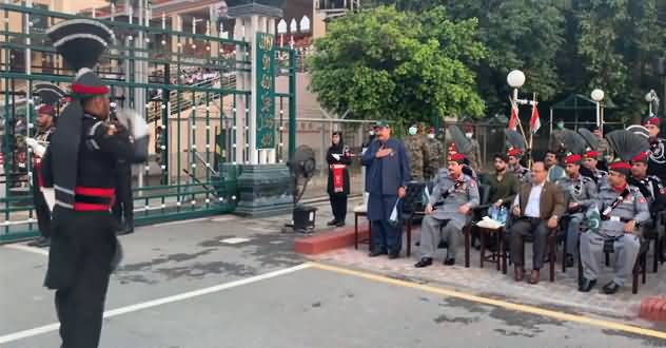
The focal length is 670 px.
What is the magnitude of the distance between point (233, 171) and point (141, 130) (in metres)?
7.64

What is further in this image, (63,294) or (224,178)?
(224,178)

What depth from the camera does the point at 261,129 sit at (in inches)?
467

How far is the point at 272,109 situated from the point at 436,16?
25.6 feet

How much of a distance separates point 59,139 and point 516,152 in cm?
686

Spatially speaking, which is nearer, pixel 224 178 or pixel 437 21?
pixel 224 178

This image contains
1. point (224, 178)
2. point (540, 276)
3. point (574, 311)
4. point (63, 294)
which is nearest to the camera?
point (63, 294)

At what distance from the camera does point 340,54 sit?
619 inches

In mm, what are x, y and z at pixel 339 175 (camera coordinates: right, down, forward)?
(109, 25, 10766)

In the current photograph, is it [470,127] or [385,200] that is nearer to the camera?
[385,200]

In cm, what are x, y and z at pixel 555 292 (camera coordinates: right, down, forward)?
(225, 120, 680)

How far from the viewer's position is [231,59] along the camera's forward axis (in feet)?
37.7

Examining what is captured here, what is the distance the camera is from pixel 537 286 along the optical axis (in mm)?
7043

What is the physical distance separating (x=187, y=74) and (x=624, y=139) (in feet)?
39.0

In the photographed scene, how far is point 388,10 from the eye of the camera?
16.2 m

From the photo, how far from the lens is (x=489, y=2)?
66.1 ft

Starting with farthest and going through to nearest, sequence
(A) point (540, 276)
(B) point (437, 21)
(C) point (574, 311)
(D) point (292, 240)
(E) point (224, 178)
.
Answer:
(B) point (437, 21), (E) point (224, 178), (D) point (292, 240), (A) point (540, 276), (C) point (574, 311)

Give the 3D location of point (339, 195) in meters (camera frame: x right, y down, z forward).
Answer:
(0.11, 0.35, 10.84)

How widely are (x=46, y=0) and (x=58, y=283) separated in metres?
25.7

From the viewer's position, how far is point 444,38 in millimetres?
17719

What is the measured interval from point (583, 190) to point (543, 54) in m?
13.5

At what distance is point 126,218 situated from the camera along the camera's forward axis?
476 cm

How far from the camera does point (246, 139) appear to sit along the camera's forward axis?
12.1m
